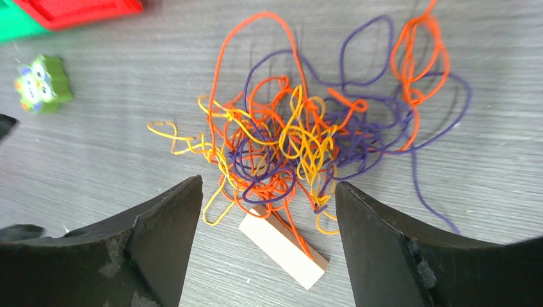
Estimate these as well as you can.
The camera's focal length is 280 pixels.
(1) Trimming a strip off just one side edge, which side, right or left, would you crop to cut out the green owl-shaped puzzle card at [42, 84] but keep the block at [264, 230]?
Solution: left
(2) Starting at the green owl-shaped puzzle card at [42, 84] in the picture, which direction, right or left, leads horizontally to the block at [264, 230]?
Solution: right
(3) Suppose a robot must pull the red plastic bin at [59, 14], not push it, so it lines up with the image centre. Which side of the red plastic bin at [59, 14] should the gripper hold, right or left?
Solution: right
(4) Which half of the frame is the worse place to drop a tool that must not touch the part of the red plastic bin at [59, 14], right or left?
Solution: left
